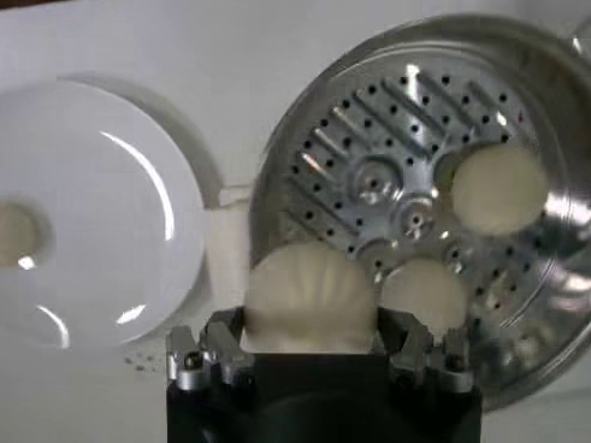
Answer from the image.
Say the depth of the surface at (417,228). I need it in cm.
The surface at (417,228) sits about 35.5 cm away.

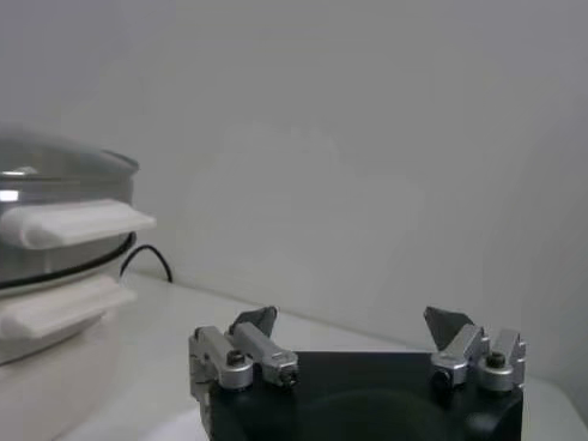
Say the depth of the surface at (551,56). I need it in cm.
The surface at (551,56) sits about 45.4 cm away.

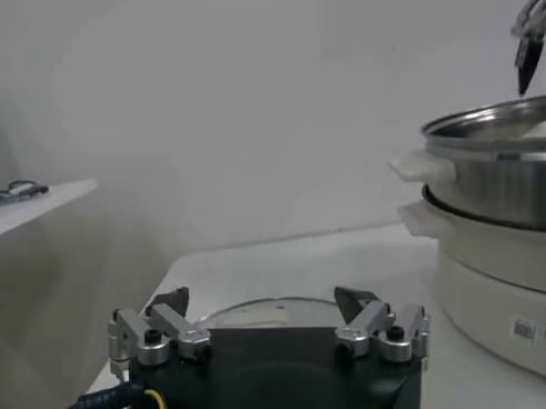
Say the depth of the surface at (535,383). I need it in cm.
The surface at (535,383) sits about 33.9 cm away.

